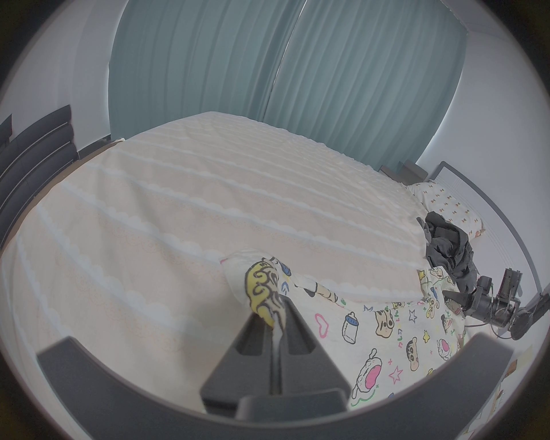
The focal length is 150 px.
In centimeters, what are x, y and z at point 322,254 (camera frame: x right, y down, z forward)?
(7.1, 5.1, 20.9)

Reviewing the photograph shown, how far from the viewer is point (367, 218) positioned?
339mm

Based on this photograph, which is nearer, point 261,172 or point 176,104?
point 261,172

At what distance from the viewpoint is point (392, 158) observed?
4.141 feet

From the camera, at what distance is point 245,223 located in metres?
0.208

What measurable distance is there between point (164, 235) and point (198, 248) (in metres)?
0.047

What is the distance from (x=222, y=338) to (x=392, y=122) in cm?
171.6

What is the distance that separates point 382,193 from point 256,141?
57.3 cm

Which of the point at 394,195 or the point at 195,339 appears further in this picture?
the point at 394,195

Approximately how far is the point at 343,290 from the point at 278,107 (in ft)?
4.047

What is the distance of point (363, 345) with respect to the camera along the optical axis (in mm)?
106

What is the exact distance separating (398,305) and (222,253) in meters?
0.247

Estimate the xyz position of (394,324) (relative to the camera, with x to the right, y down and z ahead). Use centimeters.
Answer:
(15.1, 13.1, 13.0)

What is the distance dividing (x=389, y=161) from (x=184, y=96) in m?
2.061

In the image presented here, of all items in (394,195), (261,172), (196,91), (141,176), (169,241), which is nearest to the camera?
(169,241)

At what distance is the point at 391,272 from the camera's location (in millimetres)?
225

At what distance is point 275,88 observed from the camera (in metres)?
0.866

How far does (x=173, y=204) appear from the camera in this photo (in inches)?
7.47

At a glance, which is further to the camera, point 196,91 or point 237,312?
point 196,91

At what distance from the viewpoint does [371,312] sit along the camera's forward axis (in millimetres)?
137

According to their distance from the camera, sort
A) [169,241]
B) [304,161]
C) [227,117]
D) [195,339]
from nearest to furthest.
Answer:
1. [195,339]
2. [169,241]
3. [304,161]
4. [227,117]

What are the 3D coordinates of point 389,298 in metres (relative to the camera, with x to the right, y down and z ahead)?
(0.180, 0.124, 0.178)

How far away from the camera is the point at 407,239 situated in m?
0.341
